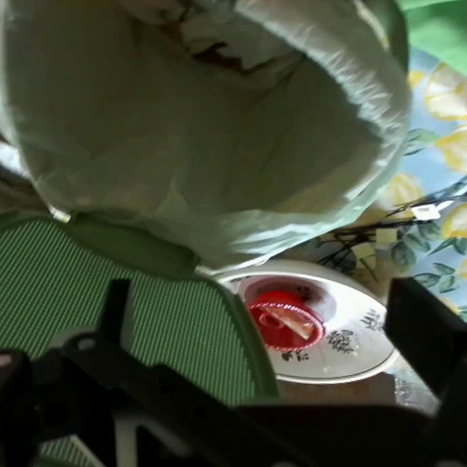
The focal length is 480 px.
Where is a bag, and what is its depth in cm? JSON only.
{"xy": [225, 151], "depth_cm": 42.8}
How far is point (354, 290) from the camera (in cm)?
69.3
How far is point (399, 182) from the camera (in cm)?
57.7
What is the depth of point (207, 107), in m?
0.441
